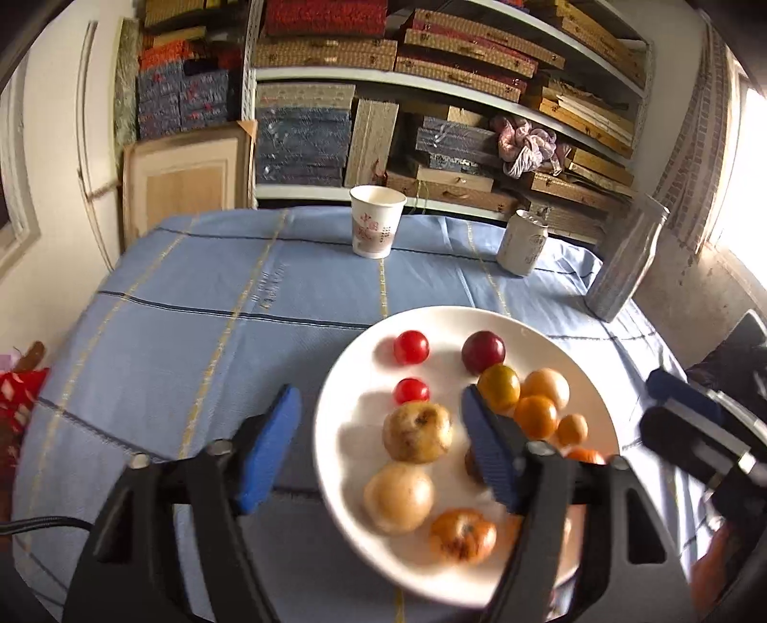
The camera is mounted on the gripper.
Quick one: the paper cup wider than 1.3 in?
A) No B) Yes
Answer:
B) Yes
Picture-wise, does getting the paper cup to the white plate at (553, 351) require moving it down or up?
A) down B) up
Answer:
A) down
Toward the paper cup: must the silver bottle shift left or right in the frame?
A) right B) left
Answer:
B) left
For a robot that picked up the paper cup, which way would it carry it to reach the white plate at (553, 351), left or right in the frame?
A) right B) left
Answer:
A) right
